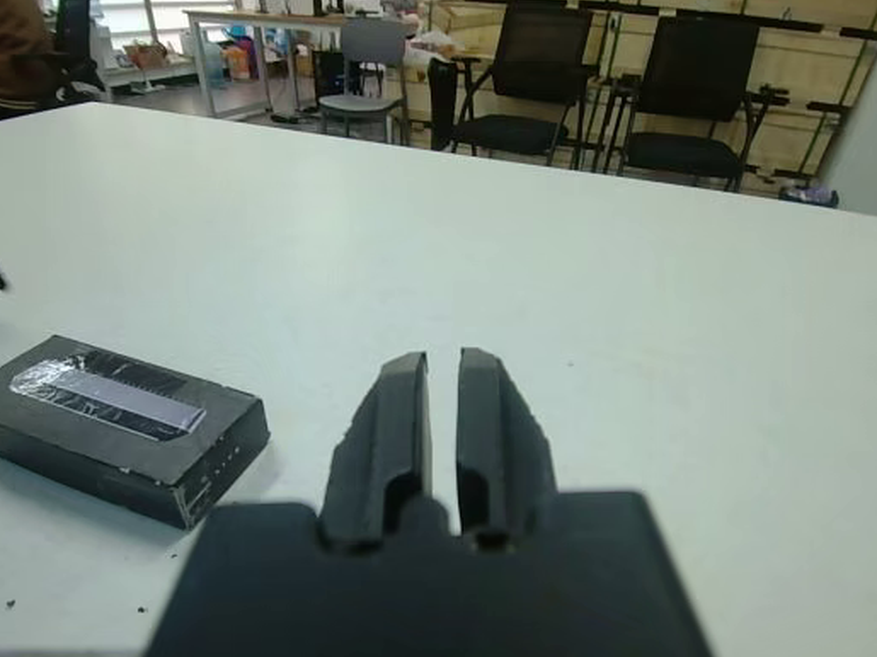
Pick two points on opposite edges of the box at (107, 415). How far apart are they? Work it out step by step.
True size ≈ 6.3 cm
Opposite edges: (80, 491), (130, 357)
Size in pixels = √((130 − 80)² + (491 − 357)²) = 143 px
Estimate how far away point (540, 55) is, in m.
2.40
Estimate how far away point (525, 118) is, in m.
2.40
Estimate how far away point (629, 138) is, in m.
2.26
